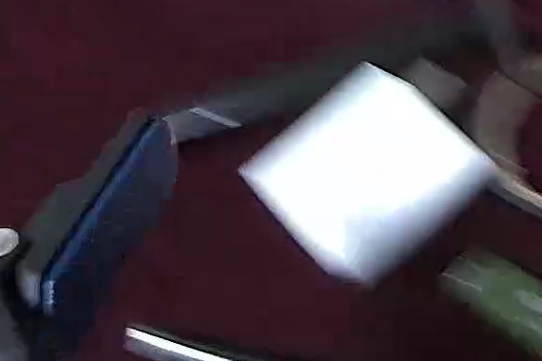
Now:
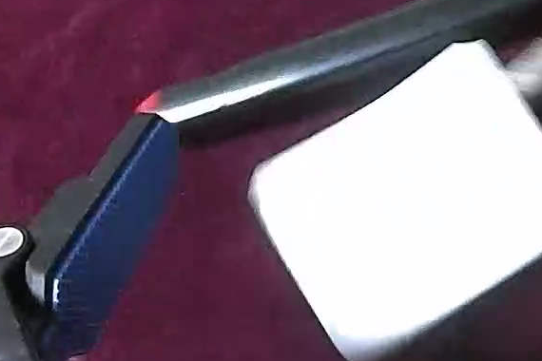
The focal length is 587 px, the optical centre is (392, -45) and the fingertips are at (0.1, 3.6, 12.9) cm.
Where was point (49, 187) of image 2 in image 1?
[42, 193]
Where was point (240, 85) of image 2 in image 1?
[215, 108]
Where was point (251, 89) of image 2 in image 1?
[224, 110]
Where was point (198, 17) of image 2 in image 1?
[170, 65]
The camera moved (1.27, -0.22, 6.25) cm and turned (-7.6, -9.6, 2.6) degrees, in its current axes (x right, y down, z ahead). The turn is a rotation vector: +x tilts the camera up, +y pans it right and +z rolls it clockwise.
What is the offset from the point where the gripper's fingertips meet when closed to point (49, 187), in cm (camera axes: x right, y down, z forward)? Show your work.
Match in image 1: (42, 193)
Lens distortion: large, but it has little effect on this depth
Without the rotation = (42, 193) rotated by (7.6, 9.6, -2.6) degrees = (184, 104)
Shift in x = 184 - 49 = 135 px
Pixels from centre = 184 - 392 = -208 px
Depth = (focal length * move right - pixels from centre * move ahead) / shift = (587 * 1.27 - (-208) * 6.25) / 135 = (745.49 - (-1300)) / 135 = 2045.49 / 135 = 15.2 cm
Right of the camera ~ -10.8 cm
Down from the camera ~ 7.3 cm
From the fingertips = (right, down, depth) - fingertips = (-10.8, 7.3, 15.2) - (0.1, 3.6, 12.9) = (-10.9, 3.7, 2.3) cm
Would closing now pinch that exact spot? no
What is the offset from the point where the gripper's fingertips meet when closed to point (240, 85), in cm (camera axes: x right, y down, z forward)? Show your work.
Match in image 1: (215, 108)
Lens distortion: large, but it has little effect on this depth
Without the rotation = (215, 108) rotated by (7.6, 9.6, -2.6) degrees = (326, 29)
Shift in x = 326 - 240 = 86 px
Pixels from centre = 326 - 392 = -66 px
Depth = (focal length * move right - pixels from centre * move ahead) / shift = (587 * 1.27 - (-66) * 6.25) / 86 = (745.49 - (-412.5)) / 86 = 1157.99 / 86 = 13.5 cm
Right of the camera ~ -3.6 cm
Down from the camera ~ 3.1 cm
From the fingertips = (right, down, depth) - fingertips = (-3.6, 3.1, 13.5) - (0.1, 3.6, 12.9) = (-3.7, -0.5, 0.6) cm
Would closing now pinch that exact spot? maybe
